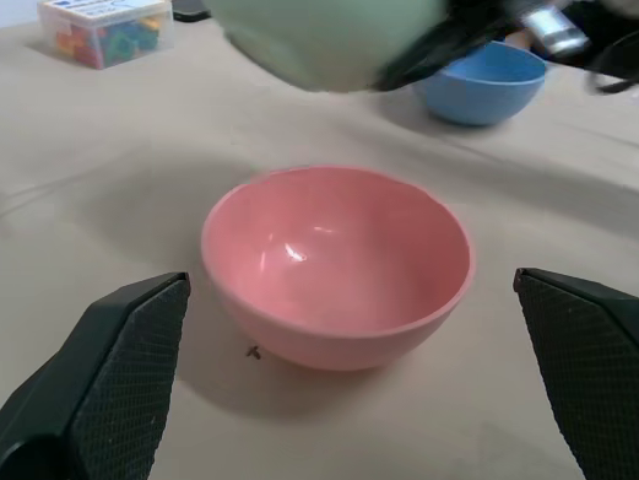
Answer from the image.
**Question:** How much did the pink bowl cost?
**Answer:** Can't tell from the photo.

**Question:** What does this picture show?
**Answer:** A pink bowl sits on a pale surface between two dark gripper fingers, with a pale green bowl held above it by another gripper and a blue bowl and a clear box of colorful items in the background.

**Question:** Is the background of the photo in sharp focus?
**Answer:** No, it's somewhat blurry.

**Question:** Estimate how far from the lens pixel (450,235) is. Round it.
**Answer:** 0.26 metres.

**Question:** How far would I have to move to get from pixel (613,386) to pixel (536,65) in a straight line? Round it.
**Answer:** 0.48 metres.

